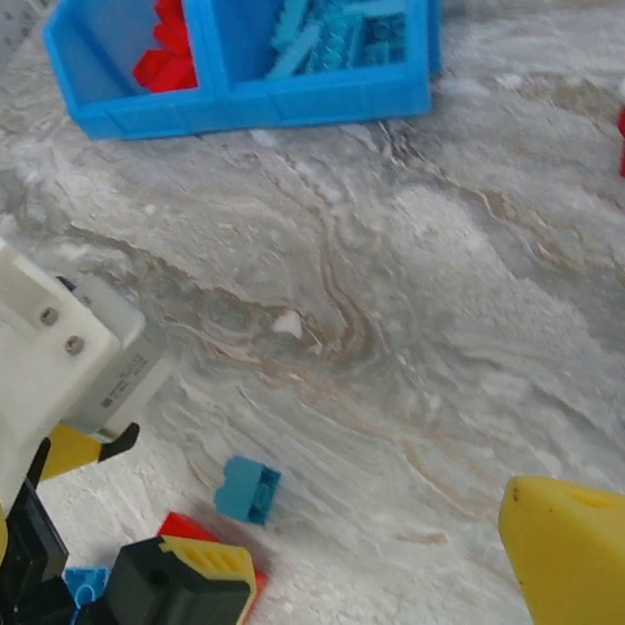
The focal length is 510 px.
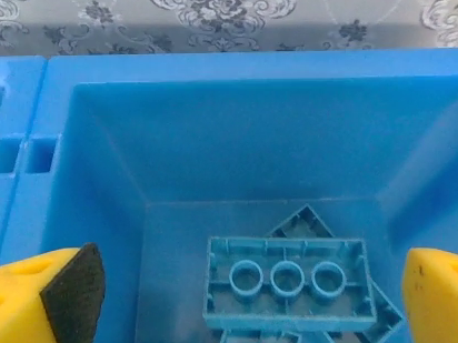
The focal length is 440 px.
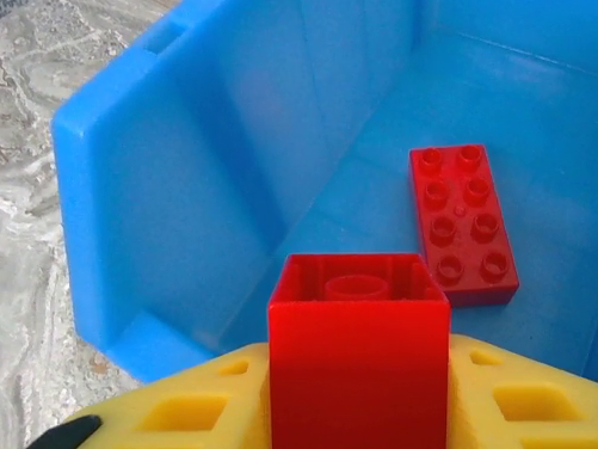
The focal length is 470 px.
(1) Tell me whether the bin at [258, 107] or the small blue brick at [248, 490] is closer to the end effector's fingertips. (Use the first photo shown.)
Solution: The small blue brick.
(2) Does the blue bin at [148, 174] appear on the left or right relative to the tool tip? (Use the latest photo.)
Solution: Left.
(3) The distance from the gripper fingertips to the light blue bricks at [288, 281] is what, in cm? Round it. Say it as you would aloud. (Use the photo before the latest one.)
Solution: Nine centimetres.
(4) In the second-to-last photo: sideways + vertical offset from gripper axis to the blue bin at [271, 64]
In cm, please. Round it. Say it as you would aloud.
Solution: Right by one centimetre / up by two centimetres.
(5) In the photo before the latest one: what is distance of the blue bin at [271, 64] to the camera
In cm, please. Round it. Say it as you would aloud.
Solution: Fourteen centimetres.
